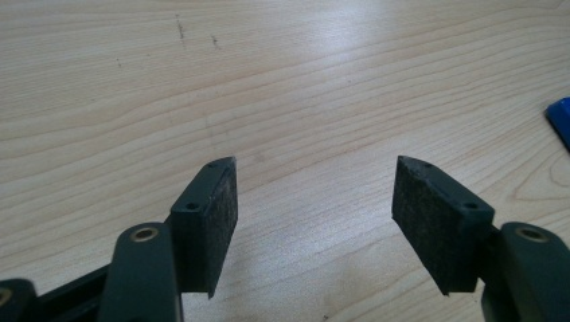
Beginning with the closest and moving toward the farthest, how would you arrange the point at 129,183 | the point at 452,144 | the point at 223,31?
the point at 129,183 → the point at 452,144 → the point at 223,31

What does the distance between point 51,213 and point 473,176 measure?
0.21 meters

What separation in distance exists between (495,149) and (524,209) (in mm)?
37

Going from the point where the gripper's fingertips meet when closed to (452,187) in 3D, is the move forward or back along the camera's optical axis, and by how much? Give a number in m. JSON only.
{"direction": "back", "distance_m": 0.036}

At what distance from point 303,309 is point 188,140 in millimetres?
101

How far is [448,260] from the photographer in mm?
72

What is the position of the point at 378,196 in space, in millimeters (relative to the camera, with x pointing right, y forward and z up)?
(47, 147, -18)

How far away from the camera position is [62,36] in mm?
196

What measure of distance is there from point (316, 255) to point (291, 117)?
0.08 m

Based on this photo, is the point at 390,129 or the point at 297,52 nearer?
the point at 390,129

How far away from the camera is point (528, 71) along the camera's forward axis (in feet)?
0.67

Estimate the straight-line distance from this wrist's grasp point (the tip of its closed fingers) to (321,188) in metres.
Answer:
0.04

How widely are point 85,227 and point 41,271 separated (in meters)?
0.02

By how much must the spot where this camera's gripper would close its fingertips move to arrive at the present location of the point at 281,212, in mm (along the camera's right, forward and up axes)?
(-11, 26, -17)

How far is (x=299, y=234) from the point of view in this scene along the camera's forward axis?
0.14m

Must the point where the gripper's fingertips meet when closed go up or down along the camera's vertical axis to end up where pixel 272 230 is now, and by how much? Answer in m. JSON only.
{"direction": "down", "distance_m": 0.024}

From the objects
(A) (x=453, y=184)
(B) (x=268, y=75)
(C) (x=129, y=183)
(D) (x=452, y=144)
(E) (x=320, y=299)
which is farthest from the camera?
(B) (x=268, y=75)

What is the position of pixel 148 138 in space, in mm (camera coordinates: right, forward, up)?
(-74, 157, 12)

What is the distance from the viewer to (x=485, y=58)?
209 millimetres

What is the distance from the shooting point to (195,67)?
0.615ft

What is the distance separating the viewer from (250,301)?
11.9cm

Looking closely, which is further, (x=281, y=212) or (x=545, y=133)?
(x=545, y=133)

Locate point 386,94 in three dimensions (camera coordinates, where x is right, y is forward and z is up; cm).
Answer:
(6.4, 18.5, 4.2)

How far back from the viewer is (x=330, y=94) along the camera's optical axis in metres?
0.18

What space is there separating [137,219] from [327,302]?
92mm

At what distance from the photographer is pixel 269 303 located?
0.12 metres

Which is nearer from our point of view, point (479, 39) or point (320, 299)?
point (320, 299)
